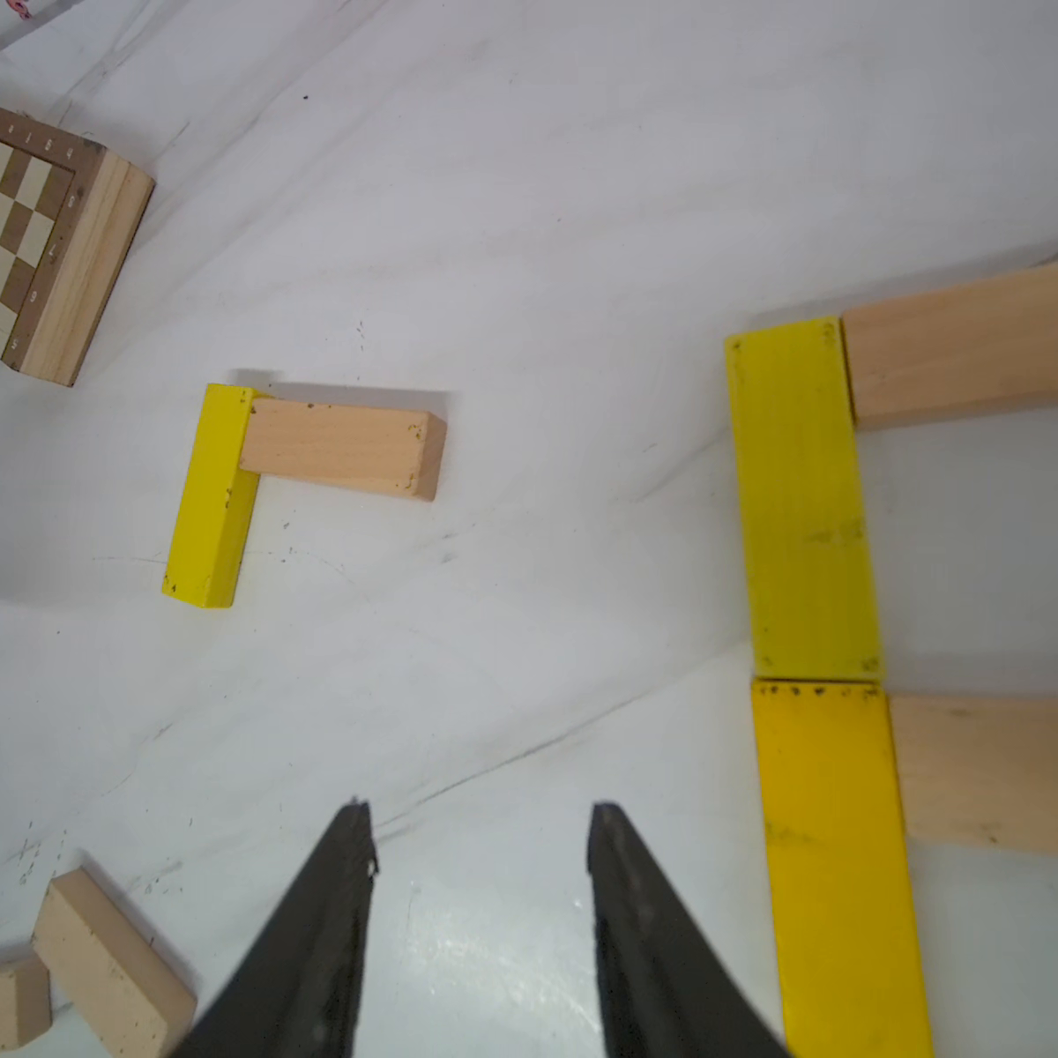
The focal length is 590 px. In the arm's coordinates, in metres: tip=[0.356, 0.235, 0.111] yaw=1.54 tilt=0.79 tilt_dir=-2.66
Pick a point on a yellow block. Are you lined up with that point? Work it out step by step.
Yellow block: at (790, 398)
Spot straight below the gripper: (616, 751)
Error right in the image ≈ 0.055 m
Error up in the image ≈ 0.092 m
Image right, in the arm's axes = (cos(yaw), sin(yaw)) = (cos(1.54), sin(1.54)) = (0.031, 1.000)
Image up, in the arm's axes = (-sin(yaw), cos(yaw)) = (-1.000, 0.031)
Move = error right * image right + error up * image up = 0.055 * (0.031, 1.000) + 0.092 * (-1.000, 0.031) = (-0.090, 0.058) m
Goal = tip + move = (0.356, 0.235) + (-0.090, 0.058) = (0.266, 0.293) m
Length of the move = sqrt((-0.090)^2 + 0.058^2) = 0.107 m
Lined up (within 0.02 m)? 0.107 >= 0.02, so no
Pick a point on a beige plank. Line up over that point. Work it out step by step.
Beige plank: at (920, 346)
Spot straight below the gripper: (616, 751)
Error right in the image ≈ 0.085 m
Error up in the image ≈ 0.100 m
Image right, in the arm's axes = (cos(yaw), sin(yaw)) = (cos(1.54), sin(1.54)) = (0.031, 1.000)
Image up, in the arm's axes = (-sin(yaw), cos(yaw)) = (-1.000, 0.031)
Move = error right * image right + error up * image up = 0.085 * (0.031, 1.000) + 0.100 * (-1.000, 0.031) = (-0.097, 0.088) m
Goal = tip + move = (0.356, 0.235) + (-0.097, 0.088) = (0.259, 0.323) m
Length of the move = sqrt((-0.097)^2 + 0.088^2) = 0.131 m
Lined up before the move (within 0.02 m)? 0.131 >= 0.02, so no
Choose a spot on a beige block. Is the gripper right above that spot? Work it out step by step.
Beige block: at (132, 1001)
Spot straight below the gripper: (616, 751)
Error right in the image ≈ -0.189 m
Error up in the image ≈ -0.100 m
Image right, in the arm's axes = (cos(yaw), sin(yaw)) = (cos(1.54), sin(1.54)) = (0.031, 1.000)
Image up, in the arm's axes = (-sin(yaw), cos(yaw)) = (-1.000, 0.031)
Move = error right * image right + error up * image up = -0.189 * (0.031, 1.000) + (-0.100) * (-1.000, 0.031) = (0.094, -0.192) m
Goal = tip + move = (0.356, 0.235) + (0.094, -0.192) = (0.450, 0.043) m
Length of the move = sqrt(0.094^2 + (-0.192)^2) = 0.214 m
Lined up (within 0.02 m)? 0.214 >= 0.02, so no
